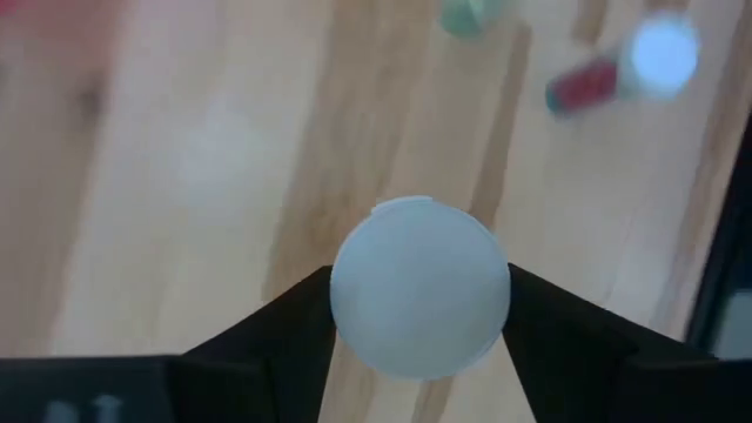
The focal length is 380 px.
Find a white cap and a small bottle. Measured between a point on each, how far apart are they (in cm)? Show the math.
White cap: pixel (421, 268), depth ~ 9.2 cm
Small bottle: pixel (649, 66), depth ~ 14.2 cm
Offset in the image plane ~ 11.5 cm
Depth offset = 14.2 - 9.2 = 5.0 cm
Straight-line distance = sqrt(offset in the image plane**2 + depth offset**2) = sqrt(11.5**2 + 5.0**2) = 12.5 cm
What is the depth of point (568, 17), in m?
0.201
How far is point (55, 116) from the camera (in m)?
0.174
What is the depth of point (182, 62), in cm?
17.9
